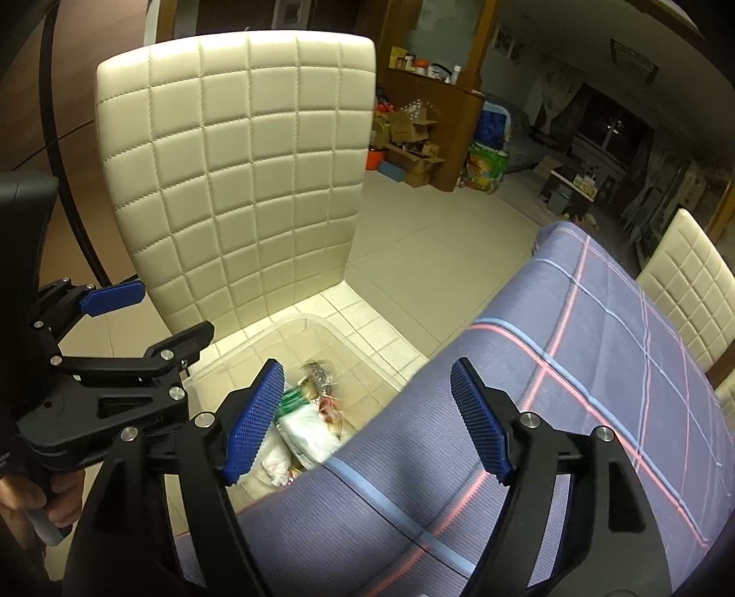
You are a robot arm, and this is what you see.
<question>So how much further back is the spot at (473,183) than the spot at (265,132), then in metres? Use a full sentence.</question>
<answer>In this image, the spot at (473,183) is behind the spot at (265,132) by roughly 1.945 metres.</answer>
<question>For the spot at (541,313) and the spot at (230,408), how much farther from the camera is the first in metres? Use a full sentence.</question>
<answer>The camera's distance to the spot at (541,313) is greater than its distance to the spot at (230,408) by 0.155 metres.</answer>
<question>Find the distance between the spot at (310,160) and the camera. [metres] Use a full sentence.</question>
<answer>The range from the camera to the spot at (310,160) is 0.368 metres.</answer>
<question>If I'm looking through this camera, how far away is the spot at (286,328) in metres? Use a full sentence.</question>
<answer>Judging by eye, the spot at (286,328) is 0.352 metres from the camera.</answer>
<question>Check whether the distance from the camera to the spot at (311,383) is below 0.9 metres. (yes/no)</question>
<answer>Yes.</answer>
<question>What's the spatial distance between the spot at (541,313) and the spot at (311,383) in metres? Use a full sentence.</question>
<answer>Measured in 3D, the distance from the spot at (541,313) to the spot at (311,383) is 0.325 metres.</answer>
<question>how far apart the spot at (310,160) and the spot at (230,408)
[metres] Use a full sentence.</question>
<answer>Measured in 3D, the distance from the spot at (310,160) to the spot at (230,408) is 0.369 metres.</answer>
